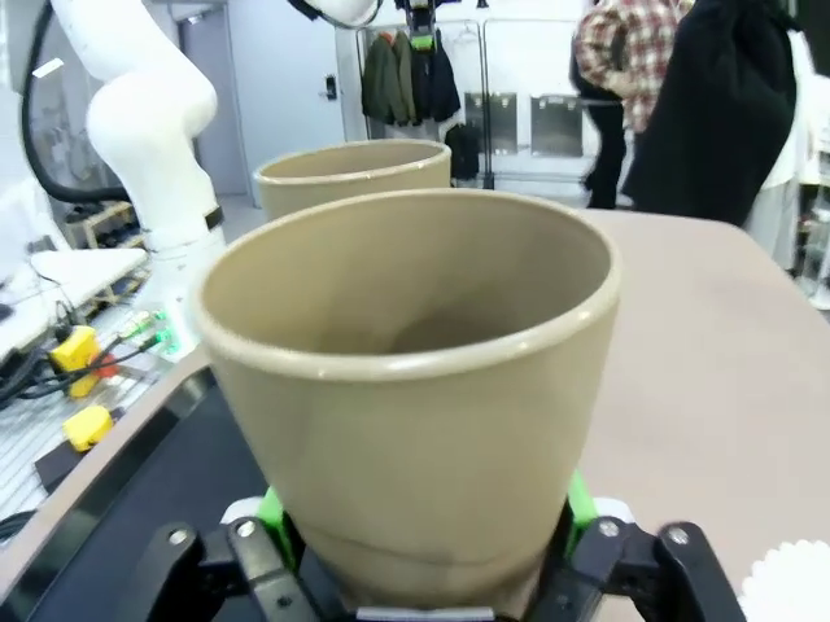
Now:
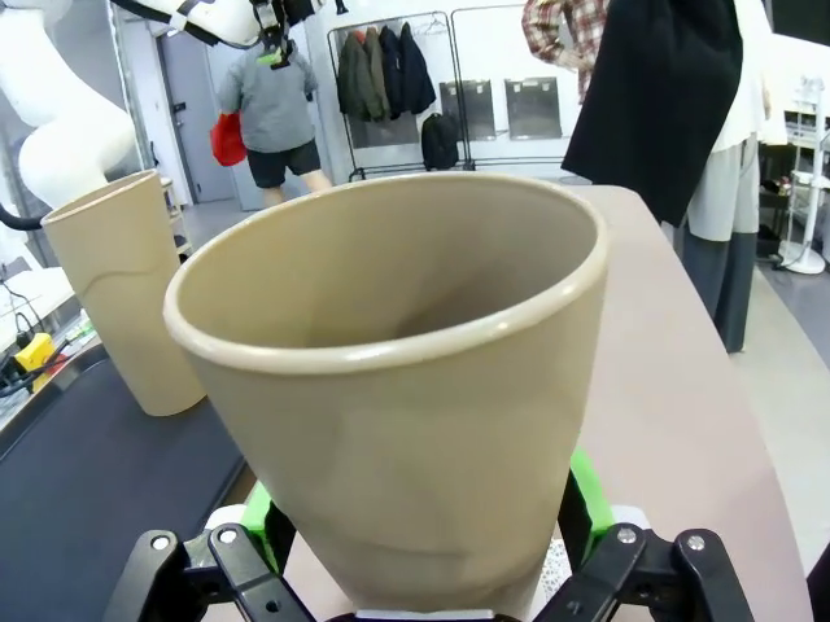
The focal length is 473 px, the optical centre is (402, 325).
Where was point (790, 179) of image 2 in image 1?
[810, 216]
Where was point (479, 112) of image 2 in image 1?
[502, 125]
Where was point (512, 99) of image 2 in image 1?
[537, 115]
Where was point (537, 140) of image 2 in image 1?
[558, 158]
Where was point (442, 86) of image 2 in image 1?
[468, 95]
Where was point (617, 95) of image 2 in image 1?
[680, 124]
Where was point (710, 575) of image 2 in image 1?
on the gripper
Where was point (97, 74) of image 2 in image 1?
hidden
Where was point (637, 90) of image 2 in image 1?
[699, 121]
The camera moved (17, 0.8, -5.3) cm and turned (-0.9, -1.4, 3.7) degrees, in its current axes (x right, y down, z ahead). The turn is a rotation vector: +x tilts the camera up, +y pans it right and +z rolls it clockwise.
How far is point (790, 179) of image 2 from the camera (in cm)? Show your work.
Match in image 1: (810, 216)
Lens distortion: too large to triangulate
Depth by eye ≈ 208.2 cm
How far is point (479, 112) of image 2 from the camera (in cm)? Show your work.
Match in image 1: (502, 125)
Lens distortion: too large to triangulate
Depth by eye ≈ 366.8 cm
